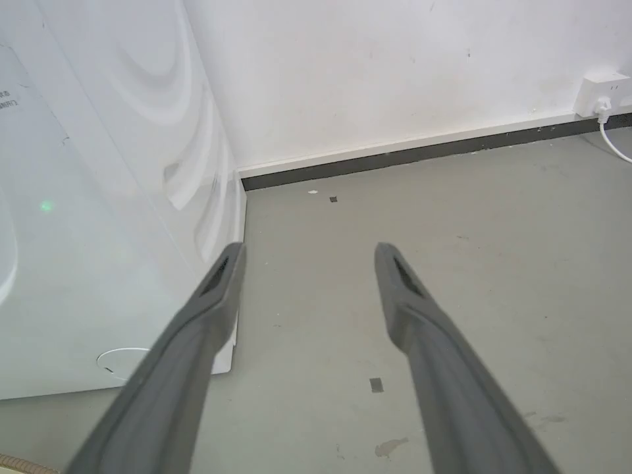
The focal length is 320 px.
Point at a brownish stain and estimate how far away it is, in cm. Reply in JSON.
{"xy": [388, 447], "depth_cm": 41.5}
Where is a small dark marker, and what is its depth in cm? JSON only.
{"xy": [375, 385], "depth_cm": 47.4}
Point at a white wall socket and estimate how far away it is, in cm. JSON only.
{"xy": [602, 93], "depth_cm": 71.9}
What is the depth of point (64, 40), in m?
0.23
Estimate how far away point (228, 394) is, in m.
0.50
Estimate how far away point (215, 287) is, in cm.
9.2
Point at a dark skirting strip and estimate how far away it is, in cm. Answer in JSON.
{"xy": [444, 147], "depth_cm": 81.0}
